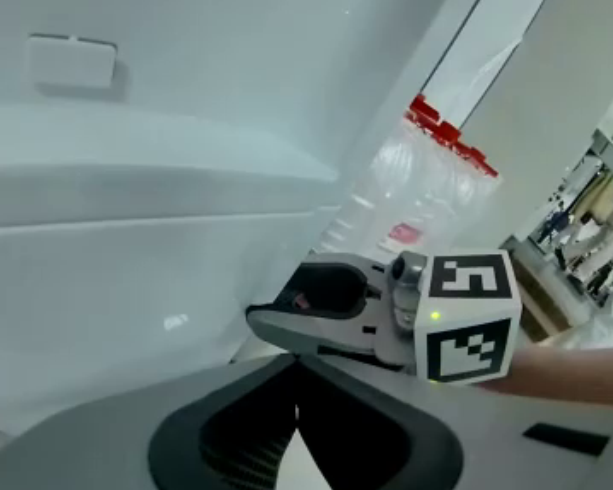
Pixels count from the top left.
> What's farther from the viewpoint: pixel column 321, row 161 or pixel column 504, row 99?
Pixel column 504, row 99.
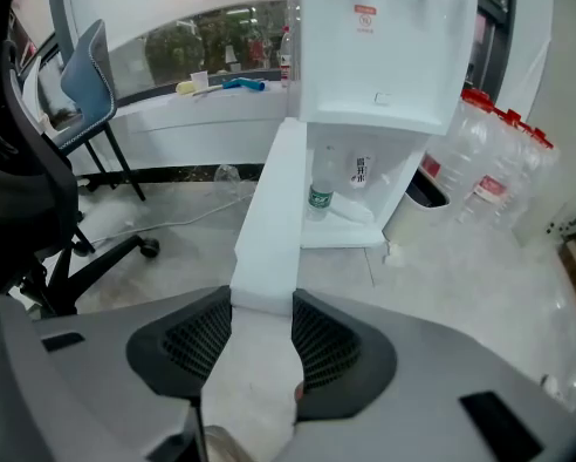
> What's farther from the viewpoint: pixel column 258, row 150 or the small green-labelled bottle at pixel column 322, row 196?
Pixel column 258, row 150.
